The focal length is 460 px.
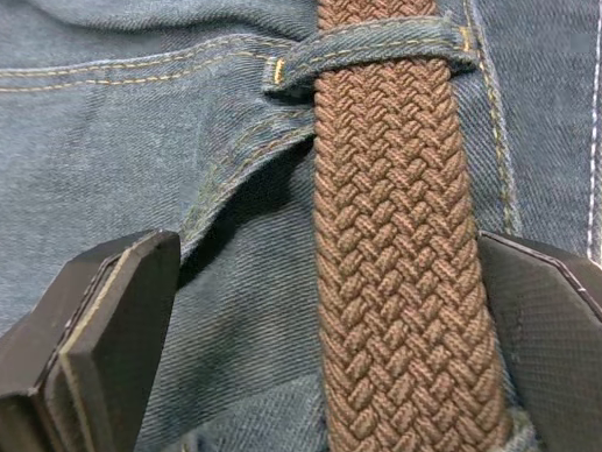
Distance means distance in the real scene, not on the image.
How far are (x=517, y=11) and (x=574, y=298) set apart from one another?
7.9 centimetres

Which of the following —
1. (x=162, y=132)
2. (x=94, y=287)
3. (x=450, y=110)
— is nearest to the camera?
(x=94, y=287)

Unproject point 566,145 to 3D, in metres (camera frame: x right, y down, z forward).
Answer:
(0.060, -0.018, 0.102)

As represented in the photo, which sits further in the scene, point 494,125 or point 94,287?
point 494,125

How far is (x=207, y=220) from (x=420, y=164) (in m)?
0.048

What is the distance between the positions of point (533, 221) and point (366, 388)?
5.3cm

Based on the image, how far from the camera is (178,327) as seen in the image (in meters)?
0.100

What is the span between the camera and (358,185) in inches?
3.48

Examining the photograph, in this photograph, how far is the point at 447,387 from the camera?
7.6 centimetres

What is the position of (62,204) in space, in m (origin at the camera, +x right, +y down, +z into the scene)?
(-0.061, -0.006, 0.119)

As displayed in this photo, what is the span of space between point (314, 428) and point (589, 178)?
0.078 metres

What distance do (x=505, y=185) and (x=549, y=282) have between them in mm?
34

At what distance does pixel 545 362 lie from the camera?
71mm

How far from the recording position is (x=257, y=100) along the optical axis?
10.8 cm

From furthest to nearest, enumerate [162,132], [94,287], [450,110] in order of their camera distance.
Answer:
[162,132], [450,110], [94,287]

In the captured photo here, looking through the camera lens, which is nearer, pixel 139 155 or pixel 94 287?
pixel 94 287

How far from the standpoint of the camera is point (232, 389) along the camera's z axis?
0.094m

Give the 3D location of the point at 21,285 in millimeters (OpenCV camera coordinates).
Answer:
(-69, 15, 114)

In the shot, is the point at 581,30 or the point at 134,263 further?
the point at 581,30

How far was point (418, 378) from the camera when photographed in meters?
0.078

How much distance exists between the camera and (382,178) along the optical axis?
0.088 metres

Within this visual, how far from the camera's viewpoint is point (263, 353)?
0.312 ft

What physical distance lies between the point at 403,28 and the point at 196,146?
0.181 ft
